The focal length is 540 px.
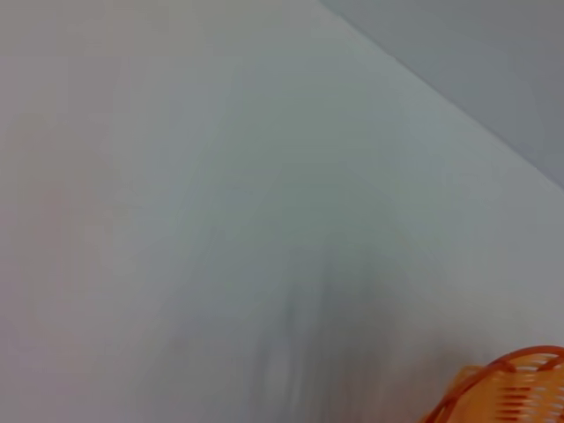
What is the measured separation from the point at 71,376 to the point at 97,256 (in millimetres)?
36

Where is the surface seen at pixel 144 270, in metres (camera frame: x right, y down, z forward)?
(-0.043, 0.018, 0.176)

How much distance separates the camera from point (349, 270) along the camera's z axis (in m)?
0.237

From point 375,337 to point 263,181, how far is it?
0.270 ft

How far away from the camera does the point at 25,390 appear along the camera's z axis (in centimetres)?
14.1

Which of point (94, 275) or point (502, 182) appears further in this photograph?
point (502, 182)

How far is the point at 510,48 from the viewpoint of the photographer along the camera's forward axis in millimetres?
329

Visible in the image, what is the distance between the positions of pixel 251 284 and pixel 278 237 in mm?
26

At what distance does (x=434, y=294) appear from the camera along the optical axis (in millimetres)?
269

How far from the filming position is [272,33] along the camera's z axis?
10.71 inches

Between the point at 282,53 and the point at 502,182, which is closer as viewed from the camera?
the point at 282,53

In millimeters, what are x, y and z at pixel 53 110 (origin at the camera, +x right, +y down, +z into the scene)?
(-73, -34, 179)

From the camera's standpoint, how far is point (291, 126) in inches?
9.93

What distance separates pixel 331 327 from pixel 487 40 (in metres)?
0.214

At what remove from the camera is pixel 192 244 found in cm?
19.1

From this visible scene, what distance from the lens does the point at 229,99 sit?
0.234m

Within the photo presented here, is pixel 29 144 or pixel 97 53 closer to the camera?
pixel 29 144

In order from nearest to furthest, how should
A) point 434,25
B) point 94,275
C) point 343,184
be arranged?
point 94,275 → point 343,184 → point 434,25

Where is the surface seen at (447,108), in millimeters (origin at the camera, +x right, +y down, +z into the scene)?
(115, -71, 362)

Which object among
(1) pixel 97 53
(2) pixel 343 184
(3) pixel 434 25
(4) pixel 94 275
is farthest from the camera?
(3) pixel 434 25

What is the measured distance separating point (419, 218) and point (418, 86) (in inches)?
4.11

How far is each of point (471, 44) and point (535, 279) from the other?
0.152 m

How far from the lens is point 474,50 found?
333 millimetres
